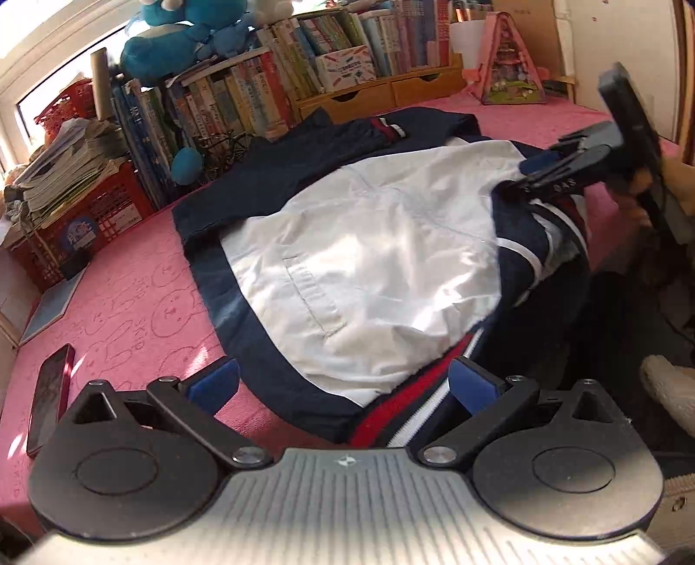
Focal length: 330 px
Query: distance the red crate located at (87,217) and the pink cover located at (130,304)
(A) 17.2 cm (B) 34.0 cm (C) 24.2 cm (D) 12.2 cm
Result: (B)
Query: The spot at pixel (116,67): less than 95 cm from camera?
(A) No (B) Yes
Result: (B)
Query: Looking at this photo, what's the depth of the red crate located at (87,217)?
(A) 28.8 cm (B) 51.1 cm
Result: (B)
